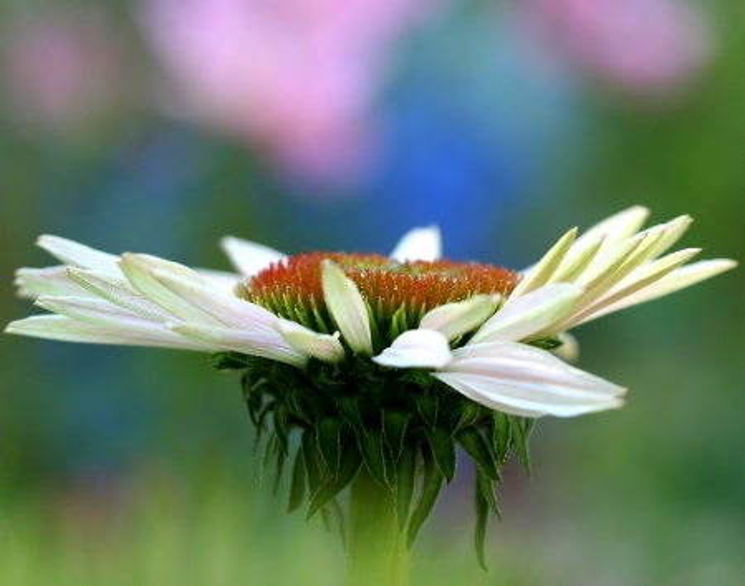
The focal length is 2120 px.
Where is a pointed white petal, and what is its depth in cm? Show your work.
Pixel: (101, 333)
Edges: (9, 325), (219, 348)
Size in pixels = √((219 - 9)² + (348 - 325)²) = 211 px
Real size ≈ 2.2 cm
Distance = focal length × real size / size in pixels = 2120 × 2.2 / 211 = 22.1 cm
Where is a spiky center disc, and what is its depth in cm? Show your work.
Pixel: (374, 287)
Edges: (242, 290), (517, 280)
Size in pixels = √((517 - 242)² + (290 - 280)²) = 275 px
Real size ≈ 3.0 cm
Distance = focal length × real size / size in pixels = 2120 × 3.0 / 275 = 23.1 cm
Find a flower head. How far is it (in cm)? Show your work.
Pixel: (379, 341)
Edges: (12, 331), (727, 267)
Size in pixels = √((727 - 12)² + (331 - 267)²) = 718 px
Real size ≈ 7.3 cm
Distance = focal length × real size / size in pixels = 2120 × 7.3 / 718 = 21.6 cm
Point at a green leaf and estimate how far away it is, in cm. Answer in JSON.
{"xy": [424, 497], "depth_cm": 21.0}
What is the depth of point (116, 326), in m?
0.221
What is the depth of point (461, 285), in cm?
23.6
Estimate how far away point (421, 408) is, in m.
0.210
